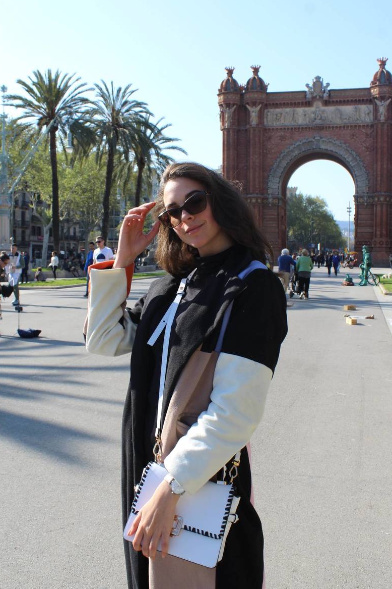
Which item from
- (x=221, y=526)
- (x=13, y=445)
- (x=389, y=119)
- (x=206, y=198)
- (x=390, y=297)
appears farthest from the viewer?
(x=389, y=119)

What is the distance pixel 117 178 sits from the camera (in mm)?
43584

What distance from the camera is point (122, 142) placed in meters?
36.5

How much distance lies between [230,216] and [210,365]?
538mm

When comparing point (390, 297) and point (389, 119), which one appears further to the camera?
point (389, 119)

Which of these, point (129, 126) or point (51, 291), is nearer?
point (51, 291)

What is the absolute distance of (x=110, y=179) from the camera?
36045 millimetres

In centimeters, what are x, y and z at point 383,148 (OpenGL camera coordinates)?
(1602, 1247, -5091)

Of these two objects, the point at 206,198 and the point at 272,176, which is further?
the point at 272,176

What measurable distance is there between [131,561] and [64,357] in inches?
306

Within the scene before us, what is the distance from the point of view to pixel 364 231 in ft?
171

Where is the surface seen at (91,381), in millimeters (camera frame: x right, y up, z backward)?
(-1376, -1148, -7844)

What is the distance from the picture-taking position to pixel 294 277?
22685 mm

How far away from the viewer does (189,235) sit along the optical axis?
204 centimetres

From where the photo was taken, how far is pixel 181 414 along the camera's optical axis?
1799mm

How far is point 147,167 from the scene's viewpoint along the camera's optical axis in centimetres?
4152

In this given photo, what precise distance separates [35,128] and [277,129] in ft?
80.9

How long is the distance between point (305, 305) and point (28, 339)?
33.6ft

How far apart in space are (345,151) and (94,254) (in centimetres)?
4340

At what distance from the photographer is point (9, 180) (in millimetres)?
55302

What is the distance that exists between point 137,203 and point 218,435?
41.6 m

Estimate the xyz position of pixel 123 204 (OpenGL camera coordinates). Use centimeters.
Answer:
(-717, 888, -5878)

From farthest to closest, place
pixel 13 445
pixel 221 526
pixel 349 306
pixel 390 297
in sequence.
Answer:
pixel 390 297 > pixel 349 306 > pixel 13 445 > pixel 221 526
